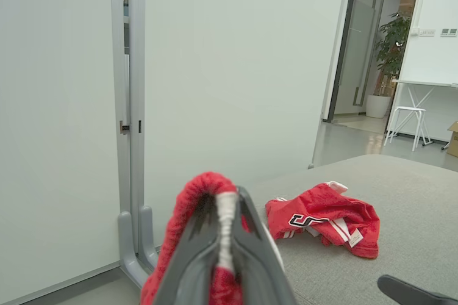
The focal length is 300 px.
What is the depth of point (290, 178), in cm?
87.6
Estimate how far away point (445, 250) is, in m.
0.572
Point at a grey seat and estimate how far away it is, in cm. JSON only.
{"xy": [438, 206], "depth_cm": 75.4}
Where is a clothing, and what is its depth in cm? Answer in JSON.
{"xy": [335, 217], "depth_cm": 50.7}
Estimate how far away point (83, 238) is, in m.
0.804
